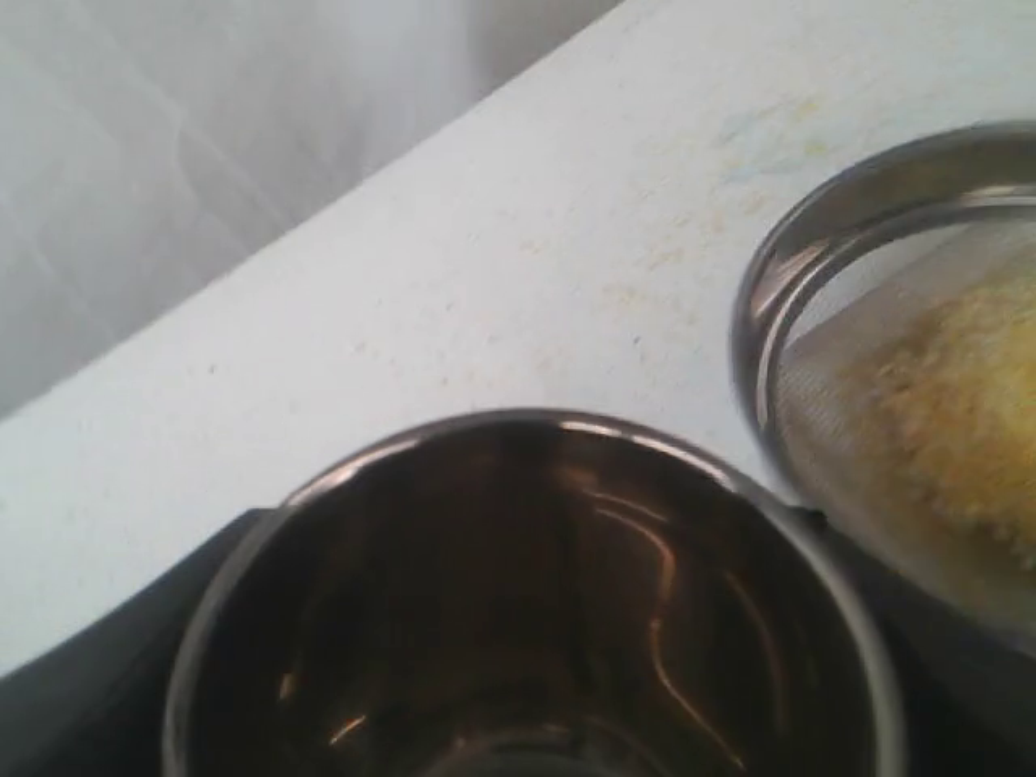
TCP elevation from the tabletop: 19.2cm
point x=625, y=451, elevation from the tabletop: 20.7cm
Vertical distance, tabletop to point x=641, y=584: 18.8cm
